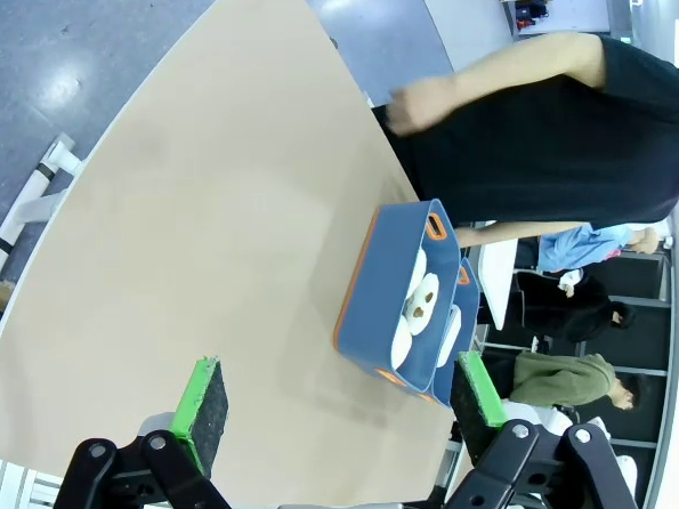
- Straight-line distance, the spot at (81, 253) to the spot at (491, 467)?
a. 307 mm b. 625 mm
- a
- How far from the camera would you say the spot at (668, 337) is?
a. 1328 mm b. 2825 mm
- b
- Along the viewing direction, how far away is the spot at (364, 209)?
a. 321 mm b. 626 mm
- b
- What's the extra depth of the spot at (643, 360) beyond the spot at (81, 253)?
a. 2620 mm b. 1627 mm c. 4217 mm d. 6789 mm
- a
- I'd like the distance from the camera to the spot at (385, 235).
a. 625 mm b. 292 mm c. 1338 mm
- a
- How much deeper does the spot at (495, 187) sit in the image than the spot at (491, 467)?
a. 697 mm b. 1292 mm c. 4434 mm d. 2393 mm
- a
